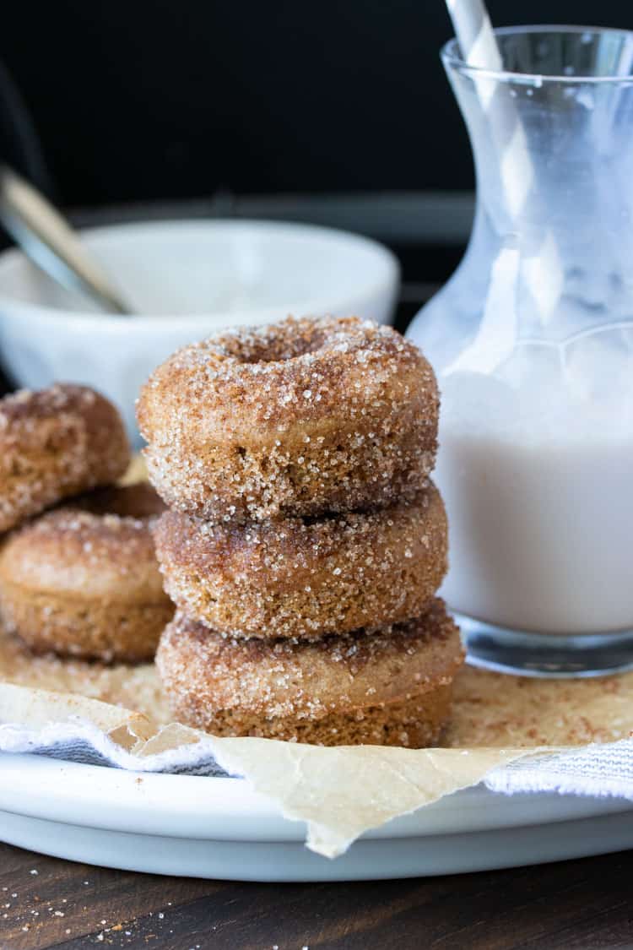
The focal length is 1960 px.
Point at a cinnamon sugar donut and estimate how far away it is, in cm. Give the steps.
Pixel: (316, 683)
Endpoints: (162, 681), (450, 683)
Span in the image = sqrt((450 - 162)^2 + (683 - 681)^2) = 288 px
Physical span: about 7.6 cm
Depth = focal length * physical span / span in the image = 1960 * 7.6 / 288 = 51.7 cm
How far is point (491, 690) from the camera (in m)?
0.57
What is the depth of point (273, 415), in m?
0.49
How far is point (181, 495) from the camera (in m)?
0.51
